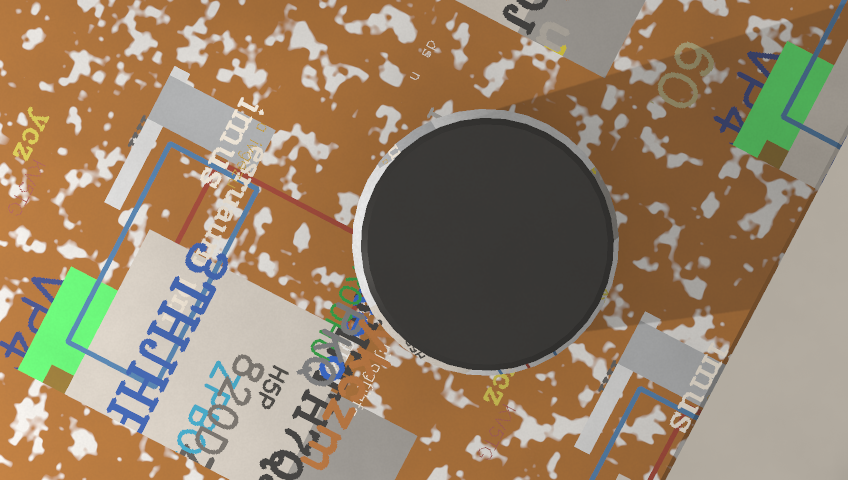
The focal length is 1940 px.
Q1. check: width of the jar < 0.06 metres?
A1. no

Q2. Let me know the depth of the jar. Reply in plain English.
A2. 0.581 metres or so.

